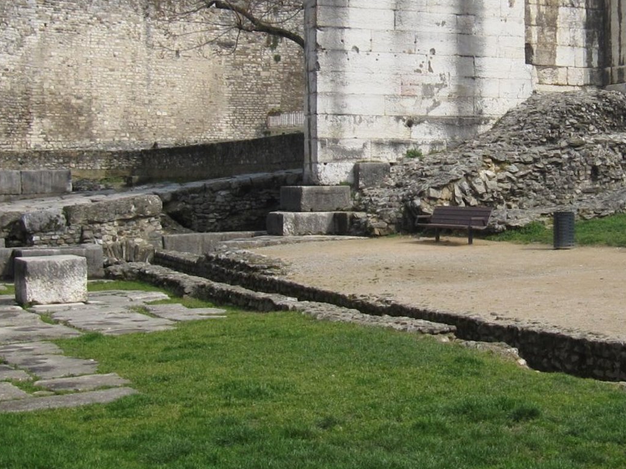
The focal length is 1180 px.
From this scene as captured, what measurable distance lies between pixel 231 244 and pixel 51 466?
38.0 feet

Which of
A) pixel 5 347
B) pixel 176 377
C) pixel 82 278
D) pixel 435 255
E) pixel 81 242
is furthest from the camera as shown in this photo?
pixel 81 242

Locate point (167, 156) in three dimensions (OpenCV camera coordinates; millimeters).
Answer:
(-3571, -1979, 30349)

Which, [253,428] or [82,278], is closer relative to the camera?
[253,428]

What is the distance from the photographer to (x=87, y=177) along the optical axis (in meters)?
30.6

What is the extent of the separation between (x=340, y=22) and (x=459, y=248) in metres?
4.99

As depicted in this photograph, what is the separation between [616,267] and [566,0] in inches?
376

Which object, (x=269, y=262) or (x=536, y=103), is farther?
(x=536, y=103)

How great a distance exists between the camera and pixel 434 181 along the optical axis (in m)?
18.1

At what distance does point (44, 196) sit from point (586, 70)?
37.8 feet

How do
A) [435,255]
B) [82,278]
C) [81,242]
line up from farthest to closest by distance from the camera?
1. [81,242]
2. [435,255]
3. [82,278]

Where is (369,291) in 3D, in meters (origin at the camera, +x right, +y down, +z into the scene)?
(0.55, 0.56, 11.68)

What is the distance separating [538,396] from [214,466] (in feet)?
6.82

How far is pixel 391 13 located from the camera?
19315 mm

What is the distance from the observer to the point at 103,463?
5.62 metres

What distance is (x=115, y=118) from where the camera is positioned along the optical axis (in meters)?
37.5

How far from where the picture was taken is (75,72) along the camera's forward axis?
120ft

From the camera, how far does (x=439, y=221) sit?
1690 cm

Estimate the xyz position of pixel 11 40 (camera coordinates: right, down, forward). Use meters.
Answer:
(-8.57, -5.62, 35.32)

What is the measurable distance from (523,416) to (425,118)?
13.7 meters

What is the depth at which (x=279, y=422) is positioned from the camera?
631 centimetres

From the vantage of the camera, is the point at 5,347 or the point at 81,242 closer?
the point at 5,347

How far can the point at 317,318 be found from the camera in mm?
10269
